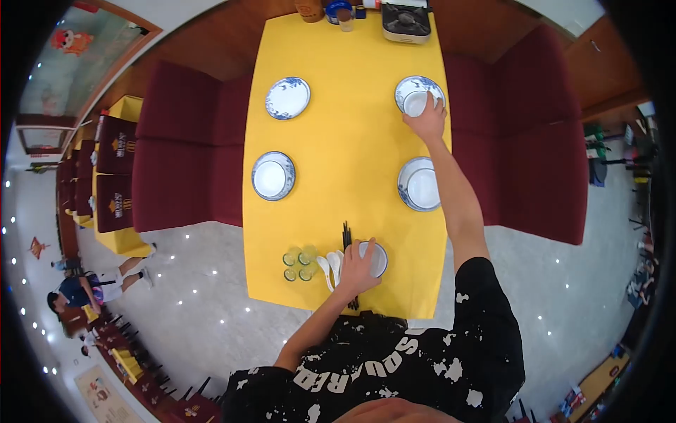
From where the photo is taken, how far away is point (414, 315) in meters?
0.65

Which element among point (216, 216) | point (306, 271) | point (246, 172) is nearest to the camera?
point (306, 271)

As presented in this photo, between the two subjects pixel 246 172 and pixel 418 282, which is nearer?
pixel 418 282

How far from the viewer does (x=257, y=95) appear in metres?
0.68

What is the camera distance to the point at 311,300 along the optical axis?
701 mm

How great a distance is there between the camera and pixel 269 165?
0.64m

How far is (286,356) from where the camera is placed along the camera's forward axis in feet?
1.29

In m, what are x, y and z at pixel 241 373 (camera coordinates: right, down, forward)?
(-0.181, 0.316, 0.299)

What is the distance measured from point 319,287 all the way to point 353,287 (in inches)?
7.71

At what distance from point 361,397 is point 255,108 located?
82.2 centimetres

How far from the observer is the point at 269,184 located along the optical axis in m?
0.65

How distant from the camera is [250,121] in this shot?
27.27 inches

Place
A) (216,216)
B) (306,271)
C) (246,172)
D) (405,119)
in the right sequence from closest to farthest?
(405,119), (306,271), (246,172), (216,216)

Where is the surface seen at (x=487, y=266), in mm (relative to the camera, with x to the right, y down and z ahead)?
(230, 87, 263)

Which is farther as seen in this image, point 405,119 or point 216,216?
point 216,216

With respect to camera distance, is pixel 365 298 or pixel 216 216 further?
pixel 216 216

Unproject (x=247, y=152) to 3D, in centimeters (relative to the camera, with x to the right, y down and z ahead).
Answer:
(-30.8, -19.9, 70.0)

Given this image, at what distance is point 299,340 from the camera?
0.43 m

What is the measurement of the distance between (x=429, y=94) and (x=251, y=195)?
0.65 metres

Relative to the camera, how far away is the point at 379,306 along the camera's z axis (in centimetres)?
67.4

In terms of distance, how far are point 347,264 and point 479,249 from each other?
35.1cm

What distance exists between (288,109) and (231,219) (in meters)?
0.66

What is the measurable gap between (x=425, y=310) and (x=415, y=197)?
39.2 cm
